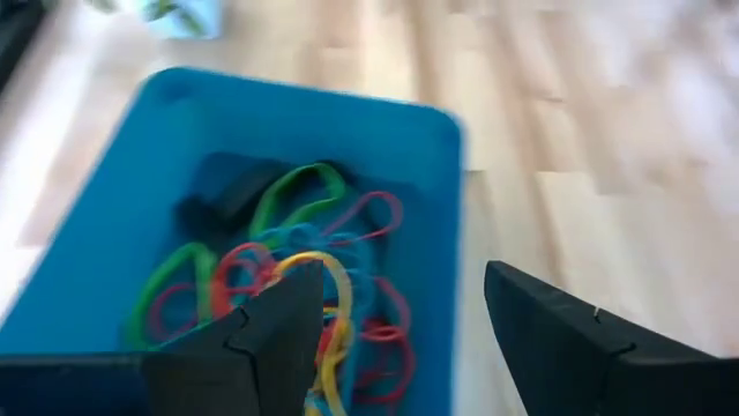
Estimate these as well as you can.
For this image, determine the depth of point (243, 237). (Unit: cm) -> 23.5 centimetres.
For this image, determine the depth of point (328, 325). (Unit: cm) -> 19.3 centimetres.
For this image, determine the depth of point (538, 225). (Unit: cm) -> 26.4 centimetres.
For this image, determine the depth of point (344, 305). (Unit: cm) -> 19.7 centimetres.
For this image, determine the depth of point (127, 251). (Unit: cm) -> 20.9 centimetres.
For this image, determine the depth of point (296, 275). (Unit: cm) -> 9.3 centimetres.
